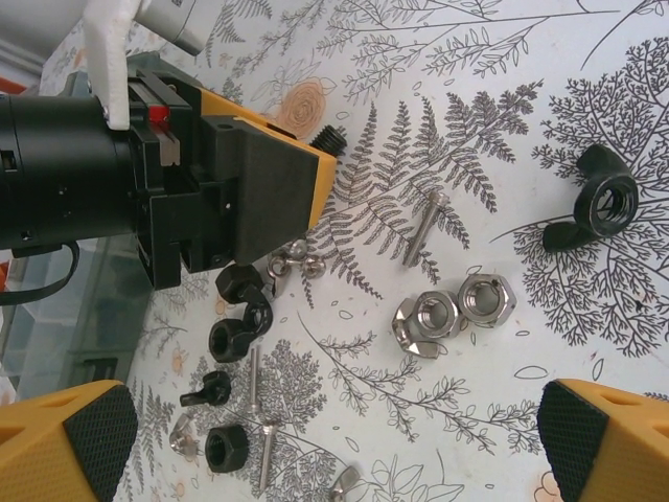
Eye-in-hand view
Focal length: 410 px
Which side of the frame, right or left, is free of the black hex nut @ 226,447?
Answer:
Right.
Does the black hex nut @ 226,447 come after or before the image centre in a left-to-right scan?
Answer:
Before.
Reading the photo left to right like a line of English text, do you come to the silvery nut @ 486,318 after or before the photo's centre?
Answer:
After.
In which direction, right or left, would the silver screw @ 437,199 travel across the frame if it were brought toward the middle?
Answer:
Left.
